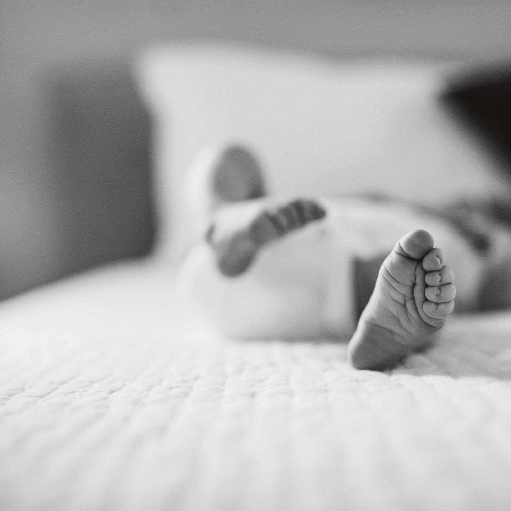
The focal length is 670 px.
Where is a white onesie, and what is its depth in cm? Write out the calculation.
Pixel: (319, 273)
Opposite edges: (193, 303), (464, 236)
Size in pixels = √((464 - 193)² + (303 - 236)²) = 279 px
Real size ≈ 17.2 cm
Depth = focal length · real size / size in pixels = 670 · 17.2 / 279 = 41.3 cm
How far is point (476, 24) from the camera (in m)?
1.056
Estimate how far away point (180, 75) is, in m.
0.852
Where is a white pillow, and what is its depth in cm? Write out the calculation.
Pixel: (305, 125)
Opposite edges: (149, 107), (492, 159)
Size in pixels = √((492 - 149)² + (159 - 107)²) = 347 px
Real size ≈ 42.1 cm
Depth = focal length · real size / size in pixels = 670 · 42.1 / 347 = 81.3 cm
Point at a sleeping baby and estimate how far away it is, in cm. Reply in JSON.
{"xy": [355, 261], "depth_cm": 39.8}
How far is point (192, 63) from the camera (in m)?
0.856
